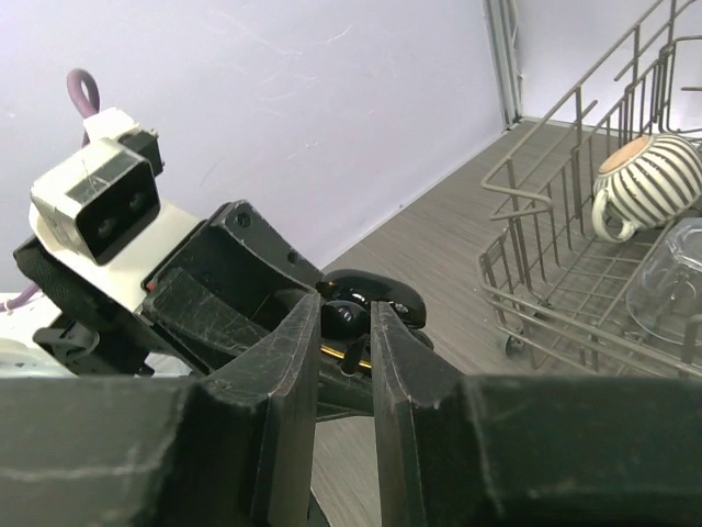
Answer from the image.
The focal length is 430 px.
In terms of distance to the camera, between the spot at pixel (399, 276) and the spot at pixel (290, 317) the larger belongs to the spot at pixel (399, 276).
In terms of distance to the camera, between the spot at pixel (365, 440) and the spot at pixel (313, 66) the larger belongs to the spot at pixel (313, 66).
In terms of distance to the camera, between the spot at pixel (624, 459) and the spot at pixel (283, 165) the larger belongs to the spot at pixel (283, 165).
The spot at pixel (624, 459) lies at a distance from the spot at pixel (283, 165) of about 70.5cm.
